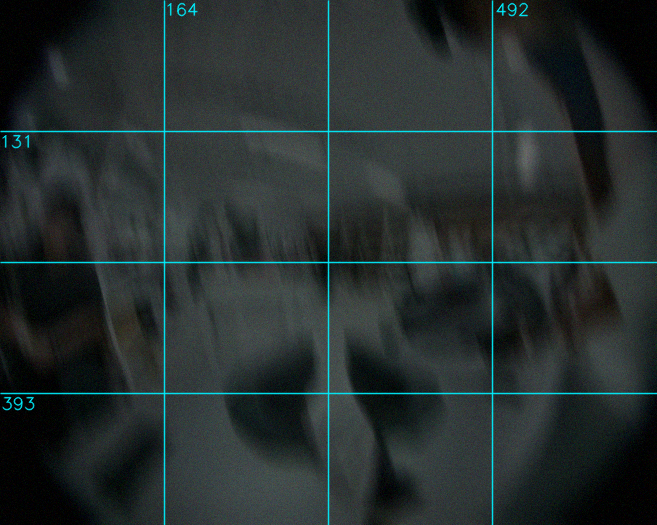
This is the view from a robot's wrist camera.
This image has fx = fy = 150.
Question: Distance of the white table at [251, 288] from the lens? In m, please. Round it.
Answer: From where the picture was taken, the white table at [251, 288] is about 1.0 m away.

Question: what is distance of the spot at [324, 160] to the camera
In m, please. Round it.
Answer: The camera sees the spot at [324, 160] at a depth of 2.9 m.

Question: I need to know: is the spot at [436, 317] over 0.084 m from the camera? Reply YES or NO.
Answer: YES.

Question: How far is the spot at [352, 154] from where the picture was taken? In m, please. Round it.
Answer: The depth of the spot at [352, 154] is 2.5 m.

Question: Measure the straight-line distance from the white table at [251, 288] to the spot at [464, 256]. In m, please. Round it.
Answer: The vector from the white table at [251, 288] to the spot at [464, 256] has a length of 3.8 m.

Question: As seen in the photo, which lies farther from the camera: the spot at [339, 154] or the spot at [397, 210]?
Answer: Between the spot at [339, 154] and the spot at [397, 210], the more distant from the lens is the spot at [397, 210].

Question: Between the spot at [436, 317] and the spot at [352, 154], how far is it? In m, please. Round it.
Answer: In the real scene, the spot at [352, 154] and the spot at [436, 317] are separated by 3.2 m, point to point.

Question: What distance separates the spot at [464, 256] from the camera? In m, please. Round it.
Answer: The distance between the lens and the spot at [464, 256] is 2.6 m.

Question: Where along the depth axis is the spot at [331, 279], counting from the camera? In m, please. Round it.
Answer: The image puts the spot at [331, 279] at a depth of 4.0 m.

